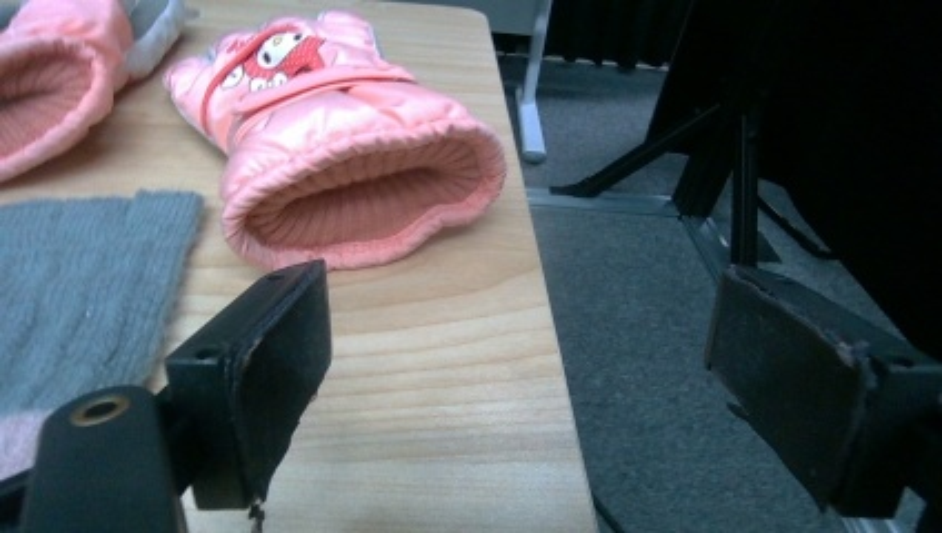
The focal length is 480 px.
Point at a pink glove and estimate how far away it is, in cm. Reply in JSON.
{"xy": [367, 165], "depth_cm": 15.1}
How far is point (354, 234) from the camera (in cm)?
17.4
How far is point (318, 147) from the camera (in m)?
0.141
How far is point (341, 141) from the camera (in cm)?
14.1
